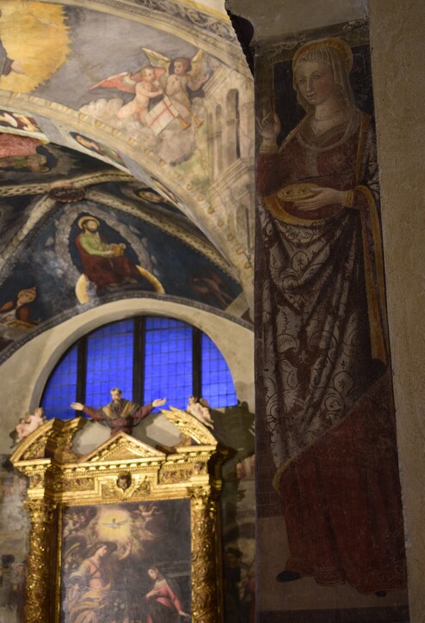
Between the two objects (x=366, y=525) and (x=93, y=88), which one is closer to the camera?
(x=366, y=525)

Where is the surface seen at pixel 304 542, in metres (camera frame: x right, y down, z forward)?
(0.45, 1.15, 4.47)

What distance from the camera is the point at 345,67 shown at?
5.59 metres

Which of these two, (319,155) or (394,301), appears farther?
(319,155)

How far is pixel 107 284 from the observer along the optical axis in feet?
47.5

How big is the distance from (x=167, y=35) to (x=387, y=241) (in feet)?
22.7

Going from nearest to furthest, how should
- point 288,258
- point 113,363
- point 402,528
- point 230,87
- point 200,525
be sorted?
1. point 402,528
2. point 288,258
3. point 230,87
4. point 200,525
5. point 113,363

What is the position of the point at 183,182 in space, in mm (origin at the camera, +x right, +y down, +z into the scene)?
(-322, -1442, 10094)

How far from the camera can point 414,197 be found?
11.8ft

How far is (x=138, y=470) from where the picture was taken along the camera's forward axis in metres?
13.3

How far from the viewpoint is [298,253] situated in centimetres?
509

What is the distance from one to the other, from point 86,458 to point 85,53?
606 centimetres

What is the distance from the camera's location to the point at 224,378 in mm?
13953

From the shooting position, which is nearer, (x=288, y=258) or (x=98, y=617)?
(x=288, y=258)

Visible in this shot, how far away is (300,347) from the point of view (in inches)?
190

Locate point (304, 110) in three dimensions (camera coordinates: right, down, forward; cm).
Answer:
(57, -124, 557)

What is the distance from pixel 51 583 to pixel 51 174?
19.3ft

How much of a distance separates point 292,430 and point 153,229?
864 cm

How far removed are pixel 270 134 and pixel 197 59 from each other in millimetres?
4698

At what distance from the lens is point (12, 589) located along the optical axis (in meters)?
13.4

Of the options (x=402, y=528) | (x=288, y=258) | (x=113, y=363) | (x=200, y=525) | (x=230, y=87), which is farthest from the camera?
(x=113, y=363)

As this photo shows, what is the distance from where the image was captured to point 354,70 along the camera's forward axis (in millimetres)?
5578

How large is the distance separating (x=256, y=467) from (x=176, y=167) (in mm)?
5997
